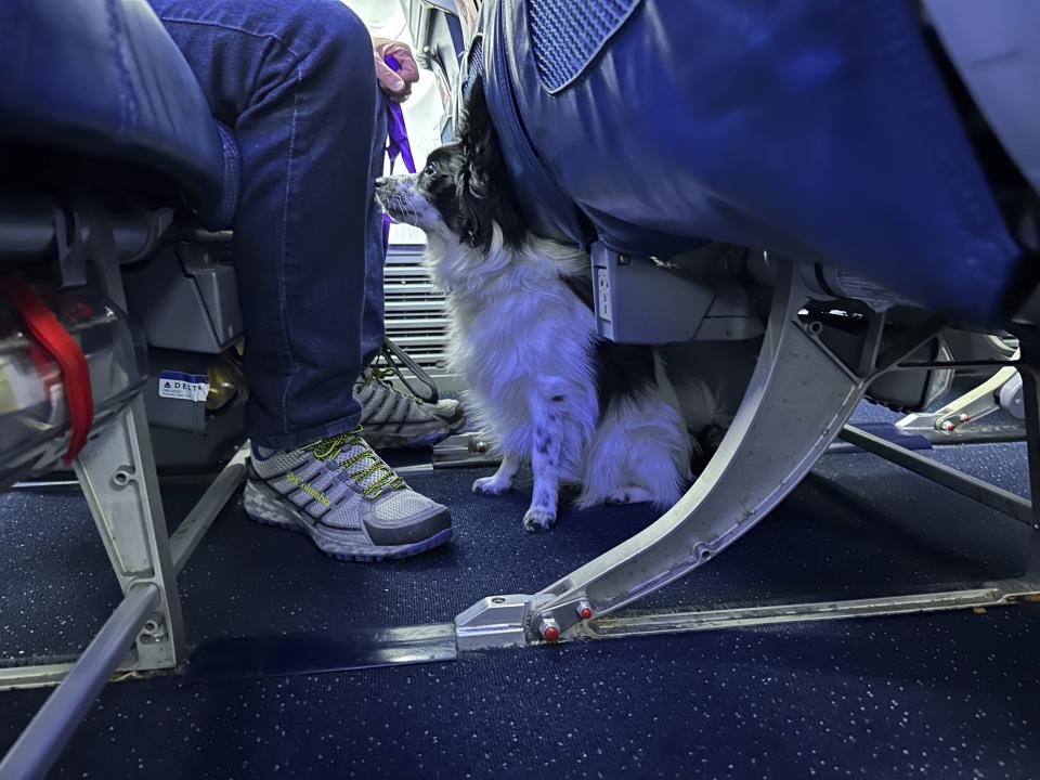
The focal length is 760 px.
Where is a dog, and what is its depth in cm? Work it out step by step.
Pixel: (538, 339)
Edge pixels: (431, 154), (633, 502)
Size in the image = √((633 - 431)² + (502 - 154)²) = 402 px
Physical size ≈ 56.7 cm
Distance from the camera = focal length · physical size / size in the image = 760 · 56.7 / 402 = 107.2 cm
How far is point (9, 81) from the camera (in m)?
0.380
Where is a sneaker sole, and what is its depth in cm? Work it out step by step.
Pixel: (332, 547)
Edge pixels: (243, 506), (444, 543)
Size in the image = √((444 - 243)² + (543 - 506)²) = 204 px
Physical size ≈ 25.7 cm
Distance from the camera = focal length · physical size / size in the image = 760 · 25.7 / 204 = 95.7 cm
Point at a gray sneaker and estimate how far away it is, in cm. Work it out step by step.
Pixel: (345, 502)
Edge pixels: (249, 471), (451, 534)
Size in the image = √((451 - 249)² + (534 - 471)²) = 212 px
Physical size ≈ 25.4 cm
Distance from the camera = focal length · physical size / size in the image = 760 · 25.4 / 212 = 91.1 cm
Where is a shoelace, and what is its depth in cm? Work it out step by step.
Pixel: (359, 460)
Edge pixels: (324, 439), (398, 489)
Size in the image = √((398 - 324)² + (489 - 439)²) = 89 px
Physical size ≈ 11.0 cm
Distance from the camera = focal length · physical size / size in the image = 760 · 11.0 / 89 = 93.9 cm
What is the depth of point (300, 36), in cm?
78.5
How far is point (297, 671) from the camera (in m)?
0.673
